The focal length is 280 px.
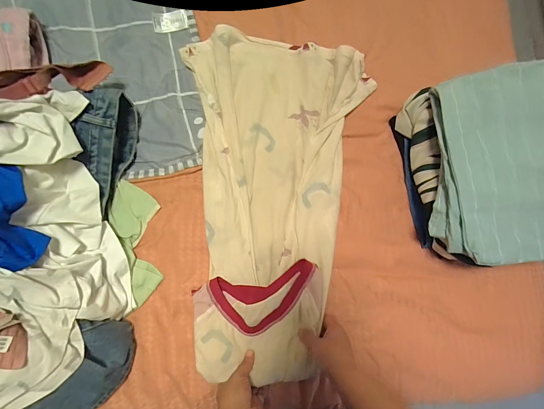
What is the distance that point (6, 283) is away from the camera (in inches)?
14.40

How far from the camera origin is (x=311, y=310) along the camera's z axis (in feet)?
1.66

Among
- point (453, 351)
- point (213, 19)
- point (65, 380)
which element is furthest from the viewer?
point (213, 19)

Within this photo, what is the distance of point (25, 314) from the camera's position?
1.256ft

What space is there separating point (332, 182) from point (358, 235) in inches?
4.65

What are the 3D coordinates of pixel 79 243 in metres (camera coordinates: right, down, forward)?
(-0.310, 0.062, 0.457)

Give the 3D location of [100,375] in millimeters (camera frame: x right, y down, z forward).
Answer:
(-263, 261, 435)

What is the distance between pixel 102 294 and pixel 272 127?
42.2 centimetres

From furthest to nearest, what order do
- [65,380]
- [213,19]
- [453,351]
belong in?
[213,19] > [453,351] > [65,380]

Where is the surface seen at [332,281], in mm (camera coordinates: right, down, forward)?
(116, 147, 543)

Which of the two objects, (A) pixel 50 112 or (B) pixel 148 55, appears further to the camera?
(B) pixel 148 55

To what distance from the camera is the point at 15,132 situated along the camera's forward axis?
0.41 m

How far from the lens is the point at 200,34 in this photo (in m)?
0.58

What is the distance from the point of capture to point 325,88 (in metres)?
0.59

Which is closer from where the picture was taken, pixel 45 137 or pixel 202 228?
pixel 45 137

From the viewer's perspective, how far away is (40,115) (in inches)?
16.55

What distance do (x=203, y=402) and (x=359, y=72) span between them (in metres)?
0.70

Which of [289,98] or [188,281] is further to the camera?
[289,98]

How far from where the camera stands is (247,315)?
19.66 inches

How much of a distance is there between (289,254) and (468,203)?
0.31 meters

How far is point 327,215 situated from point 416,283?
0.22 meters

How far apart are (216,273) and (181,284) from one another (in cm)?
6.8

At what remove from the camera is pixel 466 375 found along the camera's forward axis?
1.807ft
